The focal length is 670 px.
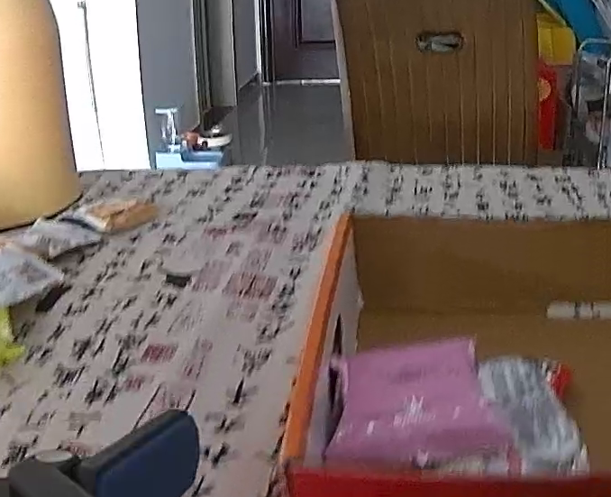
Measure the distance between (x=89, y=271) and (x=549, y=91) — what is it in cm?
167.1

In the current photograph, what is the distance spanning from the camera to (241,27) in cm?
415.5

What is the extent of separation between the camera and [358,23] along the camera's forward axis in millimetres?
1144

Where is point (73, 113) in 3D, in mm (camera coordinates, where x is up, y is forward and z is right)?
(585, 2818, -1037)

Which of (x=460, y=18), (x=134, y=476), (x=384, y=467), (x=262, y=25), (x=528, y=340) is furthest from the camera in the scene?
(x=262, y=25)

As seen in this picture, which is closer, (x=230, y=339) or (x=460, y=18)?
(x=230, y=339)

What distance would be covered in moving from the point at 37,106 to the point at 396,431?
0.490 metres

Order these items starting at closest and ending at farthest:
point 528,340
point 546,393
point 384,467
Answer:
point 384,467 < point 546,393 < point 528,340

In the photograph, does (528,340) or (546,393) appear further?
(528,340)

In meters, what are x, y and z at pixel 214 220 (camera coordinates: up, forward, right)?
(0.025, 0.601, -0.081)

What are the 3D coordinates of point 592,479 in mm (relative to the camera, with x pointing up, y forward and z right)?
(-77, 198, 92)

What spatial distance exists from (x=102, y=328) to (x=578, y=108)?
2.019 m

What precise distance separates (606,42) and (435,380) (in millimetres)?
2450

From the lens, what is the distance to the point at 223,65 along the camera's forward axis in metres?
3.887

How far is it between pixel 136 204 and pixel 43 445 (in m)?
0.320

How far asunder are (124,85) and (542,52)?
172.5cm

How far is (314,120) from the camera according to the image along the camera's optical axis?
376.3 centimetres

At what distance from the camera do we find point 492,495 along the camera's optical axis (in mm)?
206

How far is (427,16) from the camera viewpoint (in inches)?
45.92

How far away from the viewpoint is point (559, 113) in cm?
187.2

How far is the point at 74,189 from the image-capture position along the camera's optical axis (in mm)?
661

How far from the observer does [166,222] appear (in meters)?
0.607

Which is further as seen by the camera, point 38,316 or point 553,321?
point 38,316
